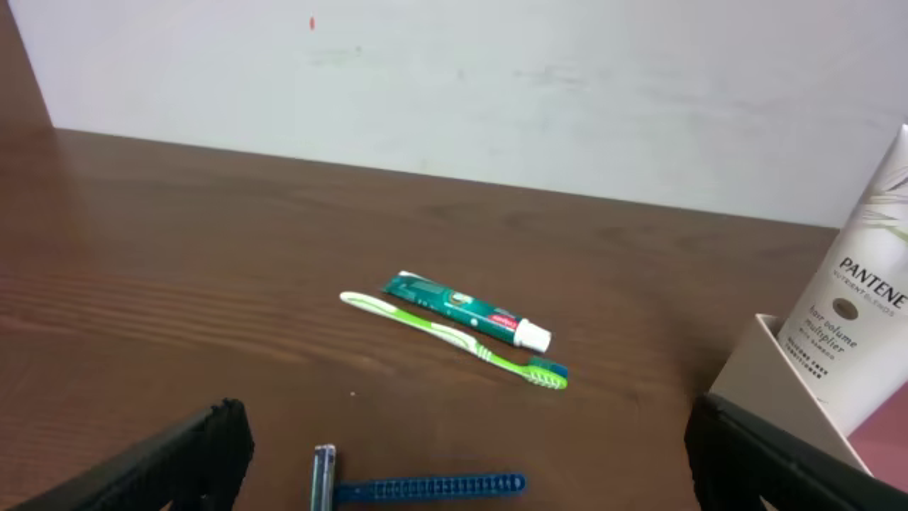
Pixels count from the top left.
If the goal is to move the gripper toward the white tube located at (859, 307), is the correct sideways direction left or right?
Right.
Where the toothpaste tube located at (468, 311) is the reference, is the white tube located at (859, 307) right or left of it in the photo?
Right.
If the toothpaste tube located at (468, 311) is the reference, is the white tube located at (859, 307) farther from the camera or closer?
Closer.
